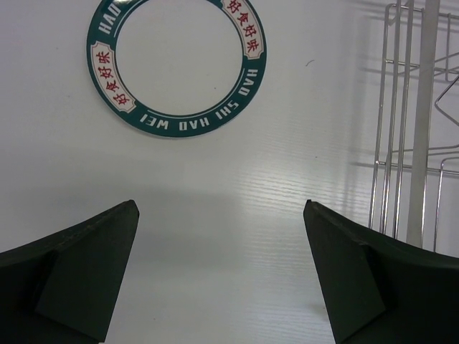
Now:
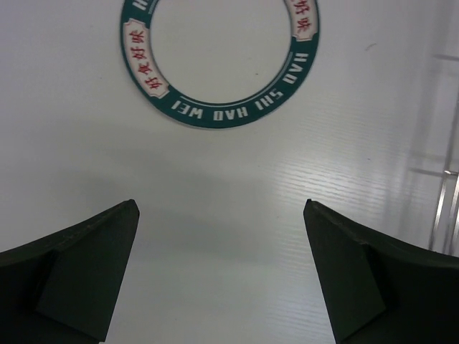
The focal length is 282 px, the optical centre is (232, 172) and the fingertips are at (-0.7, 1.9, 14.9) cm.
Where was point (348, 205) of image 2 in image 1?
[302, 198]
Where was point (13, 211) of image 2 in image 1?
out of view
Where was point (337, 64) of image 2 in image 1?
[283, 78]
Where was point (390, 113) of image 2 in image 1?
[330, 117]
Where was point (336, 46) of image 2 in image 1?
[280, 63]
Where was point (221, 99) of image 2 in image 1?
[185, 111]
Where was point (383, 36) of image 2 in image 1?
[319, 54]
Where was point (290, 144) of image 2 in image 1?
[248, 148]
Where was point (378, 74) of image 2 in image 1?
[317, 85]
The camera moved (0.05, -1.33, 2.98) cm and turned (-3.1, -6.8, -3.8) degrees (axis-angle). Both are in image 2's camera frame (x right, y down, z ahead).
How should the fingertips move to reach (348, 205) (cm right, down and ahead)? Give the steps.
Match in image 1: (302, 198)
Lens distortion: small
Corrected for the turn = (302, 198) rotated by (3.1, 6.8, 3.8) degrees = (337, 189)
Disparity in y = 189 - 205 = -16 px
Pixels from centre = 189 - 172 = 17 px
Depth = (focal length · move down - pixels from centre · move ahead) / disparity = (282 · (-1.33) - 17 · 2.98) / (-16) = (-375.06 - 50.66) / (-16) = -425.72 / (-16) = 26.6 cm
Right of the camera = (x - centre x) · depth / focal length = (348 - 232) · 26.6 / 282 = 10.9 cm
Down from the camera = (y - centre y) · depth / focal length = (205 - 172) · 26.6 / 282 = 3.1 cm
From the fingertips = (right, down, depth) - fingertips = (10.9, 3.1, 26.6) - (-0.7, 1.9, 14.9) = (11.6, 1.2, 11.7) cm
Is that point where the fingertips would close? no
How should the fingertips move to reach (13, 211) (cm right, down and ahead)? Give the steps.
Match in image 1: out of view, so can't triangulate
Estimated depth ≈ 27.4 cm
Right of the camera ≈ -21.5 cm
Down from the camera ≈ 3.9 cm
From the fingertips = (right, down, depth) - fingertips = (-21.5, 3.9, 27.4) - (-0.7, 1.9, 14.9) = (-20.8, 2.0, 12.5) cm
Is that point where the fingertips would close? no
